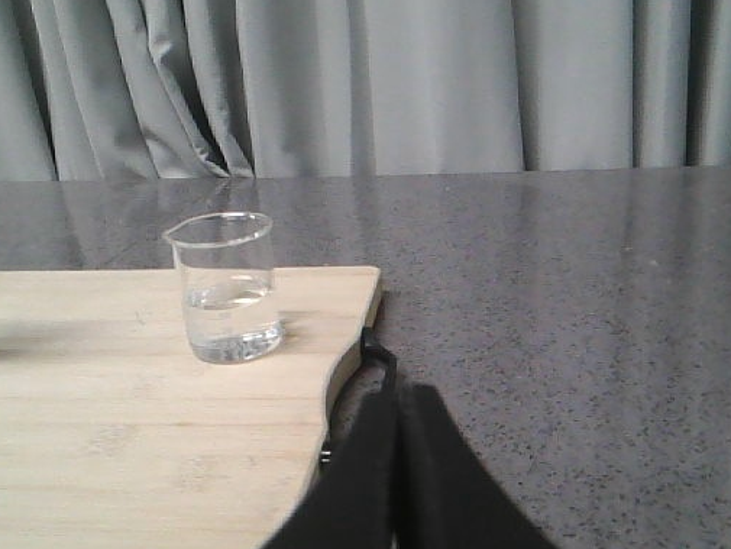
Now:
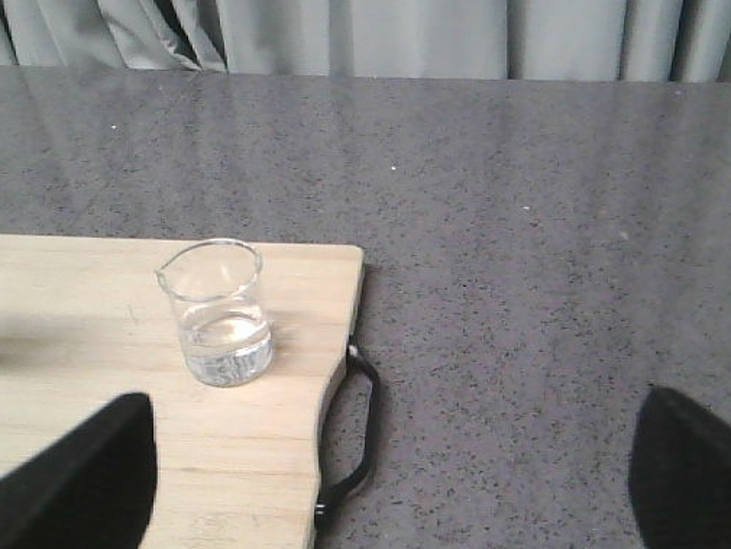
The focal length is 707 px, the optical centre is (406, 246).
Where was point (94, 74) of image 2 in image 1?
[129, 183]
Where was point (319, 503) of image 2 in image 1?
[325, 449]
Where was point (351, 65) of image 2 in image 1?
[372, 167]
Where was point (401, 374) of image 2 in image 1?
[421, 366]
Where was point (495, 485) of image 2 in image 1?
[528, 448]
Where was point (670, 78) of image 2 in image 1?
[686, 164]
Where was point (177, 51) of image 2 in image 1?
[208, 159]
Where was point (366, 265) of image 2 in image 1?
[384, 289]
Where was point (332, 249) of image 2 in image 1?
[348, 269]
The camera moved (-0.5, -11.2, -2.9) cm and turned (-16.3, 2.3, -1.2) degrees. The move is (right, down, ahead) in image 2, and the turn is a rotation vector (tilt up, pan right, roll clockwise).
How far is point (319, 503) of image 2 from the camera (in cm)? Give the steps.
Match in image 1: (325, 449)
Lens distortion: small
Without the rotation = (325, 449) rotated by (16.3, -2.3, 1.2) degrees = (298, 241)
Disparity in y = 241 − 503 = -262 px
Pixels from centre = 241 − 246 = -5 px
Depth = (focal length × move down − pixels from centre × move ahead) ÷ disparity = (707 × (-11.2) − (-5) × (-2.9)) ÷ (-262) = (-7918.4 − 14.5) ÷ (-262) = -7932.9 ÷ (-262) = 30.3 cm
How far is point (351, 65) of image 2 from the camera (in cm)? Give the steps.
Match in image 1: (372, 167)
Lens distortion: small
Without the rotation = (372, 167) rotated by (16.3, -2.3, 1.2) degrees = (344, -51)
Disparity in y = -51 − 65 = -116 px
Pixels from centre = -51 − 246 = -297 px
Depth = (focal length × move down − pixels from centre × move ahead) ÷ disparity = (707 × (-11.2) − (-297) × (-2.9)) ÷ (-116) = (-7918.4 − 861.3) ÷ (-116) = -8779.7 ÷ (-116) = 75.7 cm
